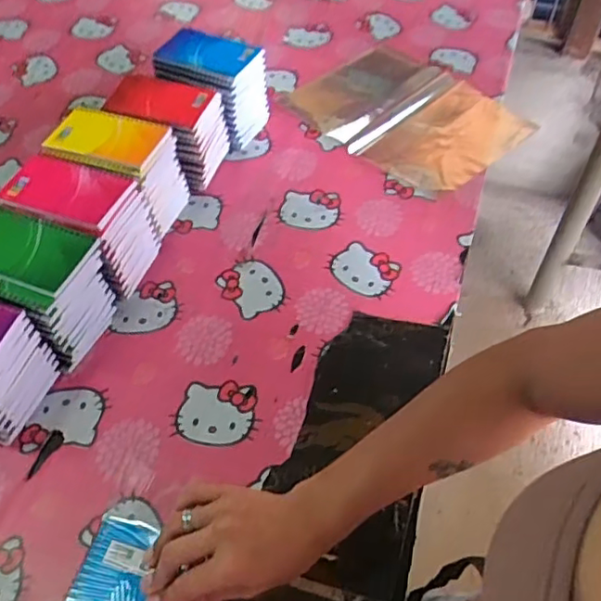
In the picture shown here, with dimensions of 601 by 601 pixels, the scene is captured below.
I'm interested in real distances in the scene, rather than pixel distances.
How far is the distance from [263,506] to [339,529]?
6.3cm

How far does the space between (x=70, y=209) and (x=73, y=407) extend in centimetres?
21.3

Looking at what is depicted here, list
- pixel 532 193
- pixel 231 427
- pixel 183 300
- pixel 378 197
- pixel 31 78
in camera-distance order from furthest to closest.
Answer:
pixel 532 193, pixel 31 78, pixel 378 197, pixel 183 300, pixel 231 427

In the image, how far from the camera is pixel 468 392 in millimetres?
486

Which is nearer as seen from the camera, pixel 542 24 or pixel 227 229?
pixel 227 229

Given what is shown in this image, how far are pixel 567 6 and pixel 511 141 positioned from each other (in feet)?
4.51

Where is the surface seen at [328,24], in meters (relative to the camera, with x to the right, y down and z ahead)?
(0.055, -0.533, 1.200)

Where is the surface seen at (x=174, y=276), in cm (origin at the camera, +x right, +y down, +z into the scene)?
(-15.6, -2.9, 77.0)

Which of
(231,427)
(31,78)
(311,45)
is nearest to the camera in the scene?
(231,427)

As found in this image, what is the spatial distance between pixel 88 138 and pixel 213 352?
0.31m

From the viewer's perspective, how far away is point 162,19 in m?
1.22

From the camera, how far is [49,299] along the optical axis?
1.986ft

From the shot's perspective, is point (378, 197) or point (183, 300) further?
point (378, 197)

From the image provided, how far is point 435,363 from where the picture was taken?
70.3 cm

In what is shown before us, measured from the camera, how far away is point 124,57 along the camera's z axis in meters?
1.07

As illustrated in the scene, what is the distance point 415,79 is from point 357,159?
0.27 metres

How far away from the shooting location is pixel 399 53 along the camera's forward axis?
1165 millimetres

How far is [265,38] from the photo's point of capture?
1279 millimetres

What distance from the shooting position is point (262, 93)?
0.93 m

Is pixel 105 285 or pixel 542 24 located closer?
pixel 105 285

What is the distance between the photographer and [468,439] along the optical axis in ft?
1.61

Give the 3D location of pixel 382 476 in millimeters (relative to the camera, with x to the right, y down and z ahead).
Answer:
(66, 141, 499)

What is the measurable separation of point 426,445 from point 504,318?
157.8cm
